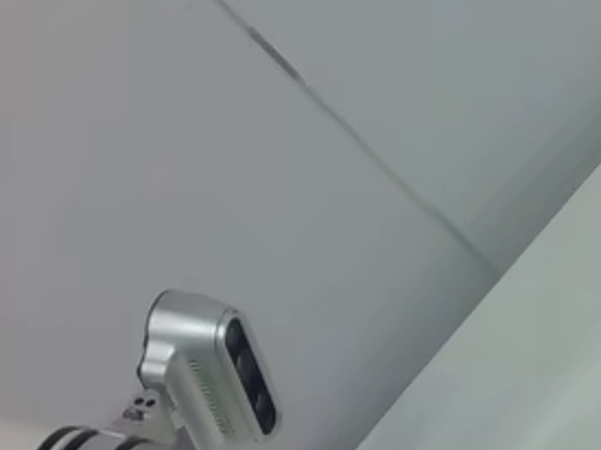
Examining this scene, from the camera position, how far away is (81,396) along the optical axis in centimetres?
86.7

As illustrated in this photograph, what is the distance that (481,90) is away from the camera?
0.904m

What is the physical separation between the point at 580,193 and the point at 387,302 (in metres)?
0.154

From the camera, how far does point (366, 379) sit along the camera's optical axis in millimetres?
912

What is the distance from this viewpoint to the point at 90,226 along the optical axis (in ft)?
2.836

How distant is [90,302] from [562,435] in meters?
0.341

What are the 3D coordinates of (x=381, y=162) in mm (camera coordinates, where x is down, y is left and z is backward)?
(-42, -55, -899)

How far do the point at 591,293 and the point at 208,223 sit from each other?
266 mm

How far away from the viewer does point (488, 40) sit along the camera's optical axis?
90.1 cm

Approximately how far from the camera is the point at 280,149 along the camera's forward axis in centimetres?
88.5

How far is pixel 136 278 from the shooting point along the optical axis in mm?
873

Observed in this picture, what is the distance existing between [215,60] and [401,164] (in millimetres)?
143

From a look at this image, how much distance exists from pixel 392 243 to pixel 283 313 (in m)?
0.088

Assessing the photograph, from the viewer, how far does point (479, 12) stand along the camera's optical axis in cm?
89.7

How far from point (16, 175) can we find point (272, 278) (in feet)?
0.573

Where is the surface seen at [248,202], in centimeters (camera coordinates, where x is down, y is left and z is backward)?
(-1.5, 3.4, -88.4)

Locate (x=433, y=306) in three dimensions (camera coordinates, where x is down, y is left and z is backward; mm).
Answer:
(57, -92, -917)

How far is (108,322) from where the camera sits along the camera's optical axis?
870 mm
